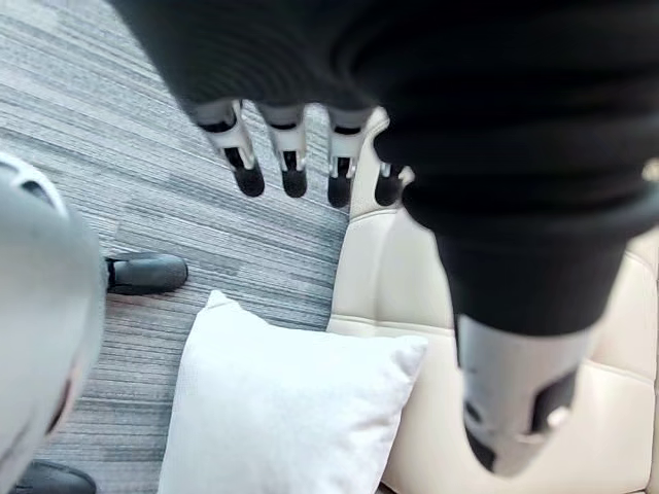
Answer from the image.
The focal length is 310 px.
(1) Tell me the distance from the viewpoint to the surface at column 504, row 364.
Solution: 2.9 inches
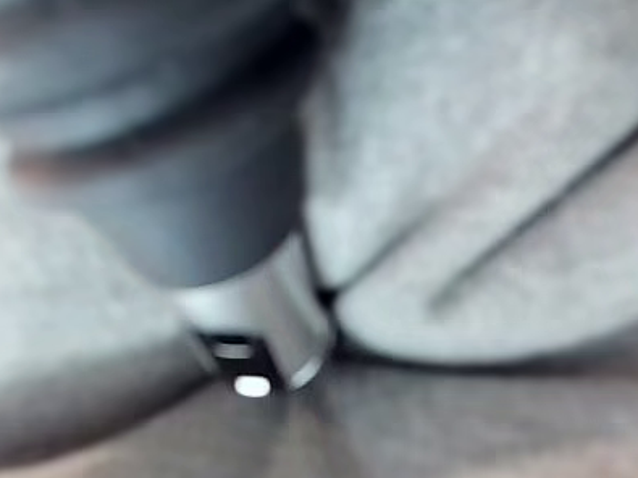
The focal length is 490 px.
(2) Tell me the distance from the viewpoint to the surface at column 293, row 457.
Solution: 3.5 inches
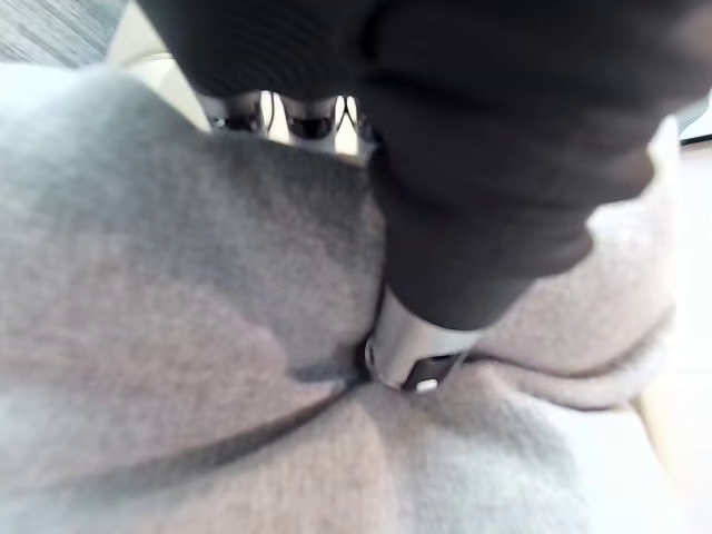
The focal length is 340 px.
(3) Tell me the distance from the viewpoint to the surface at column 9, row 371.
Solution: 2.7 inches
